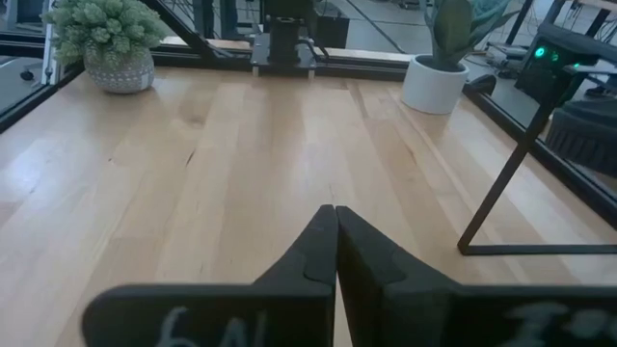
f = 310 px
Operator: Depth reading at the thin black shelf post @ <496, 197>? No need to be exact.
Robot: Roughly 26 cm
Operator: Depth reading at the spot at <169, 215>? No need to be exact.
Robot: Roughly 30 cm
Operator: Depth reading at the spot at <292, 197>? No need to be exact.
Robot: Roughly 34 cm
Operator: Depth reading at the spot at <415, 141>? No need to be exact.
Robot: Roughly 46 cm
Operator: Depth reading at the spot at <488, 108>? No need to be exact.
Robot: Roughly 56 cm
